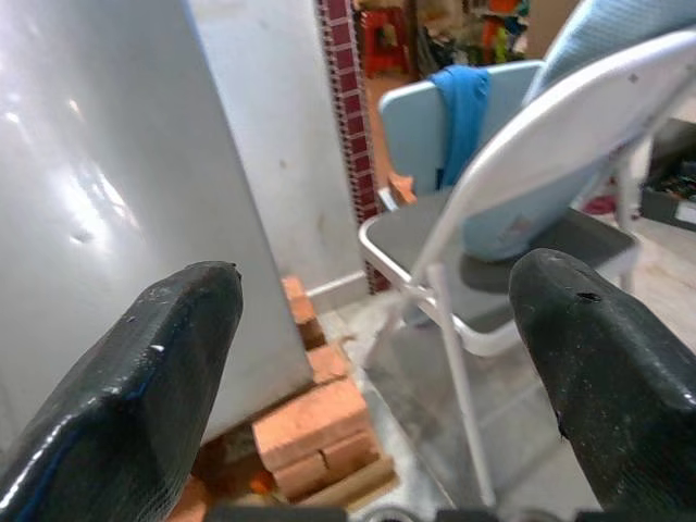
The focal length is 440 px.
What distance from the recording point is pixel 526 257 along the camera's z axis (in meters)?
0.101

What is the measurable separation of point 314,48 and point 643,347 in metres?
1.001

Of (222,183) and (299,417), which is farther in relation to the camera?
(299,417)

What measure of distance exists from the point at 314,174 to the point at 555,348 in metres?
1.026

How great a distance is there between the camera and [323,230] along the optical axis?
1163mm

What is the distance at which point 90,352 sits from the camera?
0.065 meters

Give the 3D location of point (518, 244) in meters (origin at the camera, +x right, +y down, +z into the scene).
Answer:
(0.275, -0.029, 0.721)

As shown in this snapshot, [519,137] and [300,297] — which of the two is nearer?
[519,137]

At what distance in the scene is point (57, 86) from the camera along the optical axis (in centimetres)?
45.5

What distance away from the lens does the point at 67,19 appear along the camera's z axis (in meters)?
0.438

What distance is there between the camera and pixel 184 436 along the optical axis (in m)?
0.073

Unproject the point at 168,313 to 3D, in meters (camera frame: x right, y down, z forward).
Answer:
(-0.029, 0.008, 0.070)

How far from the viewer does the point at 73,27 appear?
0.442 meters

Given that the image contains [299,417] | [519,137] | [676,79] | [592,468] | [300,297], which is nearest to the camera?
[592,468]

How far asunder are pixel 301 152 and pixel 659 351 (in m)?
1.024

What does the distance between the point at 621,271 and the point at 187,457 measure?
83.9 centimetres

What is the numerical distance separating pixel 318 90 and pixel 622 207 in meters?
0.656

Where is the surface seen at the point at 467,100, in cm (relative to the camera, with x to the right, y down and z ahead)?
(22.5, -30.8, 84.3)

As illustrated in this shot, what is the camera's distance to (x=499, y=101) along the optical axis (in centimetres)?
87.1

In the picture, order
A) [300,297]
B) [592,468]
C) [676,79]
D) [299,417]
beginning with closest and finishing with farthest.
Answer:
[592,468] < [676,79] < [299,417] < [300,297]

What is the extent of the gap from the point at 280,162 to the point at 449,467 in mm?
749

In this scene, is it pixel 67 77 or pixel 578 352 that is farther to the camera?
pixel 67 77

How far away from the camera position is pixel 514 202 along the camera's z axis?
598 mm
